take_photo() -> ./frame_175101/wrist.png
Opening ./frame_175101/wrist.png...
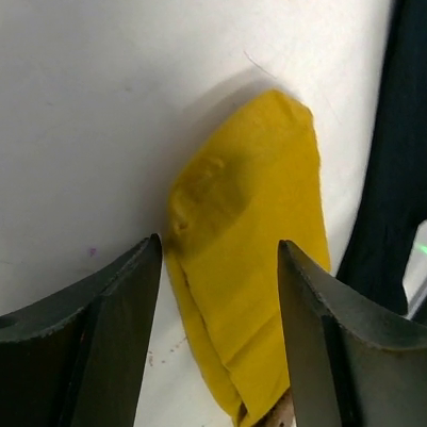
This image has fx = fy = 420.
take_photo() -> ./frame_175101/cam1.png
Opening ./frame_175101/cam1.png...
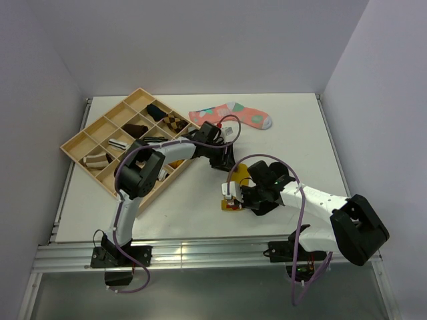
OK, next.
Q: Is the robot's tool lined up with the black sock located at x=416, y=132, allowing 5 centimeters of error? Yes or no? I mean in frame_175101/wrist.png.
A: no
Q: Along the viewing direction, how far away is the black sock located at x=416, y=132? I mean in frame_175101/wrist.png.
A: 24.5 centimeters.
